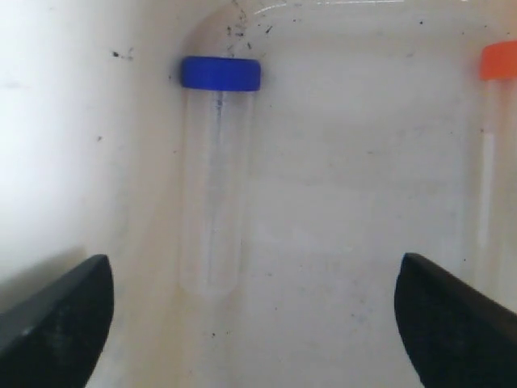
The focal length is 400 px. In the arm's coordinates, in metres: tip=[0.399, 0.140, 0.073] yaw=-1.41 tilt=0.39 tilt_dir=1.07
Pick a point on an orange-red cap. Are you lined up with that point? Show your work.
Orange-red cap: pixel (499, 56)
Where the gripper would land: (303, 224)
Gap right in the image ~ 0.075 m
Gap up in the image ~ 0.076 m
Image right, in the arm's axes = (cos(yaw), sin(yaw)) = (cos(-1.41), sin(-1.41)) = (0.160, -0.987)
Image up, in the arm's axes = (-sin(yaw), cos(yaw)) = (0.987, 0.160)
Move = gap right * image right + gap up * image up = 0.075 * (0.160, -0.987) + 0.076 * (0.987, 0.160) = (0.087, -0.062) m
New position = tip + move = (0.399, 0.140) + (0.087, -0.062) = (0.486, 0.078) m
Distance to move = sqrt(0.087**2 + (-0.062)**2) = 0.107 m
Lined up (within 0.02 m)? 0.107 >= 0.02, so no
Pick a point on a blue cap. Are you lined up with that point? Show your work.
Blue cap: pixel (205, 73)
Where the gripper would land: (303, 224)
Gap right in the image ~ -0.039 m
Gap up in the image ~ 0.069 m
Image right, in the arm's axes = (cos(yaw), sin(yaw)) = (cos(-1.41), sin(-1.41)) = (0.160, -0.987)
Image up, in the arm's axes = (-sin(yaw), cos(yaw)) = (0.987, 0.160)
Move = gap right * image right + gap up * image up = -0.039 * (0.160, -0.987) + 0.069 * (0.987, 0.160) = (0.062, 0.050) m
New position = tip + move = (0.399, 0.140) + (0.062, 0.050) = (0.461, 0.190) m
Distance to move = sqrt(0.062**2 + 0.050**2) = 0.080 m
Lined up (within 0.02 m)? 0.080 >= 0.02, so no
